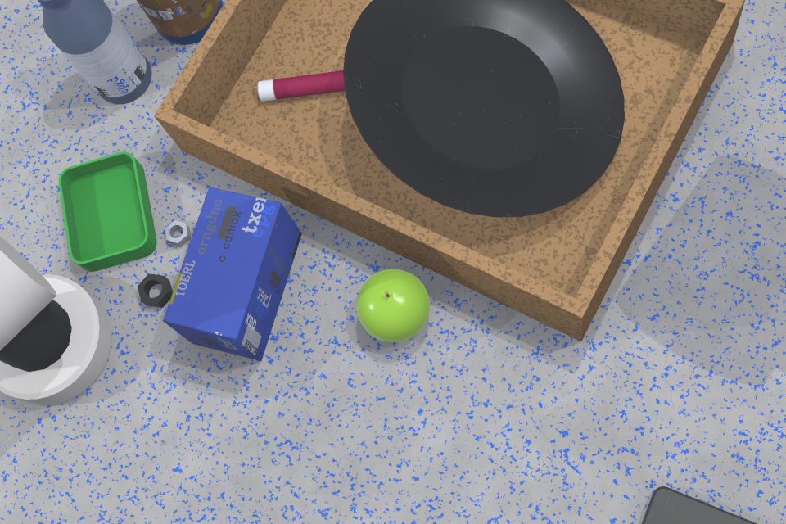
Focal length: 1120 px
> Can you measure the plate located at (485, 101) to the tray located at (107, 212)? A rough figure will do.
35cm
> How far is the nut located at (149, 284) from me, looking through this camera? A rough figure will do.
98cm
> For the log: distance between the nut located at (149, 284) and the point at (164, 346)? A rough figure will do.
6cm
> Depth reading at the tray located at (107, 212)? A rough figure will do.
101cm
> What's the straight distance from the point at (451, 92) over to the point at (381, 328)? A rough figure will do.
22cm
